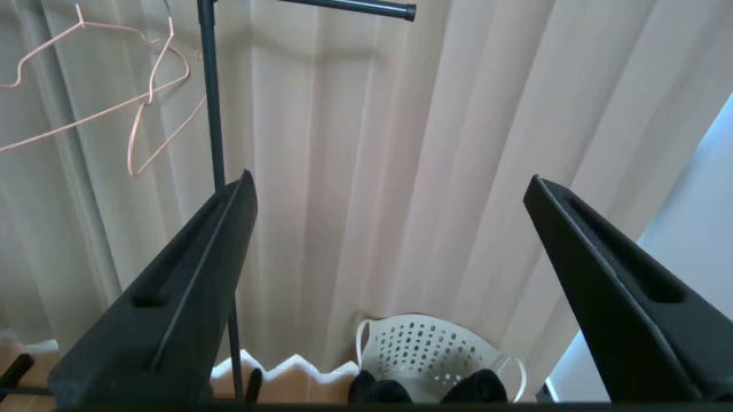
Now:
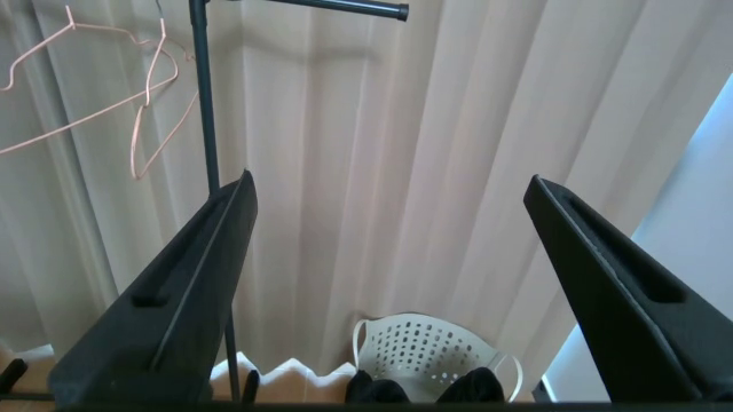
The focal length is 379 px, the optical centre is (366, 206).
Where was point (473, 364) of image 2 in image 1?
[476, 366]
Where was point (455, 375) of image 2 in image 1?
[458, 377]
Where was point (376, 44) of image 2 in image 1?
[383, 44]
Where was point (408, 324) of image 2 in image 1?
[411, 325]
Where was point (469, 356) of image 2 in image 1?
[472, 358]
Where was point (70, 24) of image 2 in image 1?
[80, 22]
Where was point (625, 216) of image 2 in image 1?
[632, 220]
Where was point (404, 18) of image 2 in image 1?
[412, 19]
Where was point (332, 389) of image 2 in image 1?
[335, 387]
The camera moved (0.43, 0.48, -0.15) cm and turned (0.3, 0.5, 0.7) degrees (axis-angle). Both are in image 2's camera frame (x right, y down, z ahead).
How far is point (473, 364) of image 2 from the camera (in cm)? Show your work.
Same point in image 1: (476, 366)
Lens distortion: small
Without the rotation = (476, 366) rotated by (-0.3, -0.5, -0.7) degrees = (475, 367)
Disparity in y = 367 - 364 = 3 px, too small to triangulate
Depth by eye ≈ 119.3 cm
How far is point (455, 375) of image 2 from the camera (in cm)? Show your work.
Same point in image 1: (458, 377)
Lens distortion: small
Without the rotation = (458, 377) rotated by (-0.3, -0.5, -0.7) degrees = (457, 378)
Disparity in y = 378 - 375 = 3 px, too small to triangulate
Depth by eye ≈ 125.9 cm
